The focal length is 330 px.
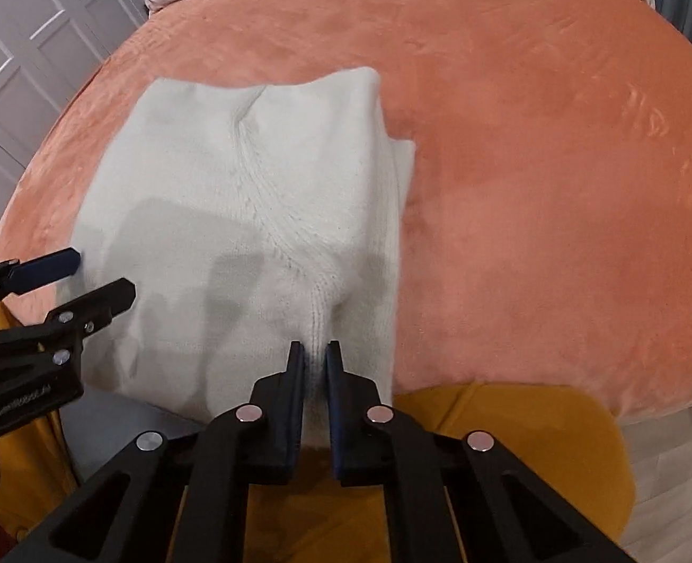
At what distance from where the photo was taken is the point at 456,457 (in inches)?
2.75

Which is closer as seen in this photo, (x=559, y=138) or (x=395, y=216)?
(x=395, y=216)

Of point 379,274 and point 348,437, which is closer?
point 348,437

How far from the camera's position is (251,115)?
0.658 ft

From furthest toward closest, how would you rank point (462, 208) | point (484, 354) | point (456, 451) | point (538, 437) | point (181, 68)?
point (181, 68) > point (462, 208) > point (484, 354) > point (538, 437) > point (456, 451)

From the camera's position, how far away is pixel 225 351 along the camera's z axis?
141mm

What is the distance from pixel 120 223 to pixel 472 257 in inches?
8.73

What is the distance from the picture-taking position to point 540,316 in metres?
0.175

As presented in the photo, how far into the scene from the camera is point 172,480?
60 mm

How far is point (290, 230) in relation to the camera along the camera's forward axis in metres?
0.151

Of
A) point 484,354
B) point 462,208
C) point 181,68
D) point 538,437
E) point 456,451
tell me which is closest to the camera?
point 456,451

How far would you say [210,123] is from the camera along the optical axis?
7.79 inches

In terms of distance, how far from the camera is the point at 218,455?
0.061 metres

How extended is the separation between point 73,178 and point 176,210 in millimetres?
387

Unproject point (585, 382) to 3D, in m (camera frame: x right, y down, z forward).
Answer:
(0.147, 0.062, 0.153)

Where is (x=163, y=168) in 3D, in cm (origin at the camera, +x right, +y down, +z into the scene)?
(-11.7, -7.2, 17.7)

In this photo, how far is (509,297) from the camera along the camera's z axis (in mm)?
184

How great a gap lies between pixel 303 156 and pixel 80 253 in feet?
0.504

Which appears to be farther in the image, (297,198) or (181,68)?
(181,68)

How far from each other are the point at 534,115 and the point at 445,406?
256 millimetres

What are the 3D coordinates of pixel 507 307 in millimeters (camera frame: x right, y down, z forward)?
(98, 17, 181)

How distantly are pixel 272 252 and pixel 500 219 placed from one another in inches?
6.06

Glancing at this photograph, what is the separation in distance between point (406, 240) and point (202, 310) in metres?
0.133
